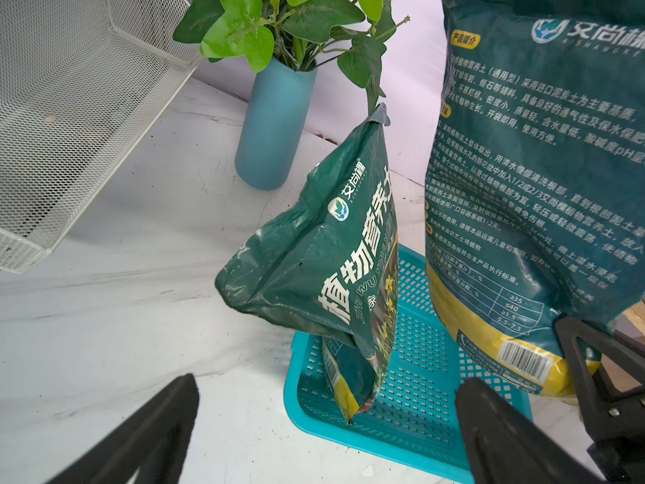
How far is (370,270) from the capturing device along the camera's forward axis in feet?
0.774

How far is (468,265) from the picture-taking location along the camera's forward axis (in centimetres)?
24.5

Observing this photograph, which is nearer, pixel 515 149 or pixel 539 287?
pixel 515 149

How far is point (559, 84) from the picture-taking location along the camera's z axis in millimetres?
158

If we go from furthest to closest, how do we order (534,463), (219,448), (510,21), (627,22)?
1. (219,448)
2. (510,21)
3. (627,22)
4. (534,463)

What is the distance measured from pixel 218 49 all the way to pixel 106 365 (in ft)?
1.072

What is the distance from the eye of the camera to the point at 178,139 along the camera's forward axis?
0.485 meters

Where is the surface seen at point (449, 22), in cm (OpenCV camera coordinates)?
(9.7, -15.6, 20.0)

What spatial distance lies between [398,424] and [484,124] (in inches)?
14.53

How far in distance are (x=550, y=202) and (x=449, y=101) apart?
0.339 feet

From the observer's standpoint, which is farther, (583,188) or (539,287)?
(539,287)

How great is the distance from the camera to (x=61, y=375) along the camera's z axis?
0.296 m

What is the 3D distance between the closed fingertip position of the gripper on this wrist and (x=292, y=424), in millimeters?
309

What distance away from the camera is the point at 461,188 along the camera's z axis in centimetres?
23.3

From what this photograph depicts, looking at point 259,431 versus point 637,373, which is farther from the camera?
point 259,431

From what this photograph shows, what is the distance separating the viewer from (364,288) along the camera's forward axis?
0.228m

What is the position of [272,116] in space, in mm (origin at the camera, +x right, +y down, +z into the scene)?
(-68, -165, 381)

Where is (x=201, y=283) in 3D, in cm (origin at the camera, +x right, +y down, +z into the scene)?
(-16.9, 5.4, 39.0)

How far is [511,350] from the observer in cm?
23.8

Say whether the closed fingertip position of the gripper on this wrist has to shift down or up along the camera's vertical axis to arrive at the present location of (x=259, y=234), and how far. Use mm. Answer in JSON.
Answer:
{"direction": "up", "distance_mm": 54}

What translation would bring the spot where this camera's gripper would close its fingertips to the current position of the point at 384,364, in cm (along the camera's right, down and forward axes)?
(5.5, 5.9, 16.0)

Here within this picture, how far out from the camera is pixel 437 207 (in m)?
0.256

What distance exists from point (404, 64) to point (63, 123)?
0.509 meters

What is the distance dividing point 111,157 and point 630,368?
1.455 ft

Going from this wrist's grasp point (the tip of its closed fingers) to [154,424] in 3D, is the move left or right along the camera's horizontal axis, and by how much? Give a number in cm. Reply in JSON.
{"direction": "left", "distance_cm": 4.9}

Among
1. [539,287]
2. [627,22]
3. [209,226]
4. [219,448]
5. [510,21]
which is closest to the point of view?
[627,22]
